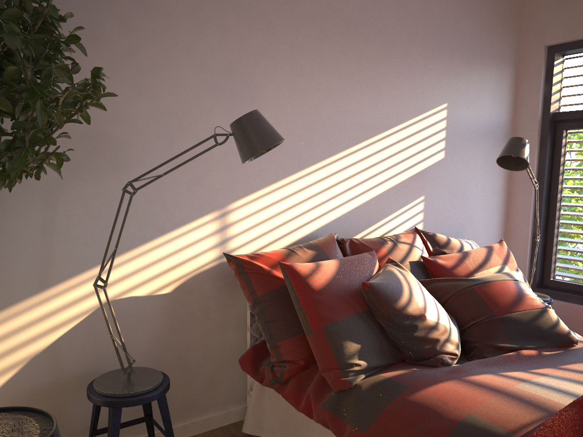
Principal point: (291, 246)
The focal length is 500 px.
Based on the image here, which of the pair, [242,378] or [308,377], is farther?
[242,378]

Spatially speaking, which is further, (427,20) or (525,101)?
(525,101)

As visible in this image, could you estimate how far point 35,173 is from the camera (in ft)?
4.72

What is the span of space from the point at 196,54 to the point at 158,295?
1.17m

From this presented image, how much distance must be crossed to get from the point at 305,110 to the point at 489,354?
1.60 m

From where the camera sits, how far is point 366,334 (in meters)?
2.24

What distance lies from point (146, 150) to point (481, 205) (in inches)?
106

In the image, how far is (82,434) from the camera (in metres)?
2.31

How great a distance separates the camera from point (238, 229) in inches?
105

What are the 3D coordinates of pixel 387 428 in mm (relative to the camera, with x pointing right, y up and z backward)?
(359, -680, -1884)

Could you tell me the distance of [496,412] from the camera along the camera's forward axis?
1785 millimetres

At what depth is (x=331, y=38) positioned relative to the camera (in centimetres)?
287

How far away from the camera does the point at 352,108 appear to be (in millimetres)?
3022

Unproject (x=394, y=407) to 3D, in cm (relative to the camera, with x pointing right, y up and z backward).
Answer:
(40, -62, -194)

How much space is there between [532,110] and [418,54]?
1239mm

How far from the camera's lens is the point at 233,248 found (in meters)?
2.66

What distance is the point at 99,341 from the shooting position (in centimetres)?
230

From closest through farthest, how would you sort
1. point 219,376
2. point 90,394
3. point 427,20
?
point 90,394 < point 219,376 < point 427,20

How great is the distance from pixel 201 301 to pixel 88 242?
64 centimetres

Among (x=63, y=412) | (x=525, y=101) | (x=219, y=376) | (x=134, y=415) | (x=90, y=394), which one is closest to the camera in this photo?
(x=90, y=394)

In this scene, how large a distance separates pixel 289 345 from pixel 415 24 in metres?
2.25

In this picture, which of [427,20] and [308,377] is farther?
[427,20]

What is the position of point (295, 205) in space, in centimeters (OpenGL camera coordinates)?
(2, 23, -286)
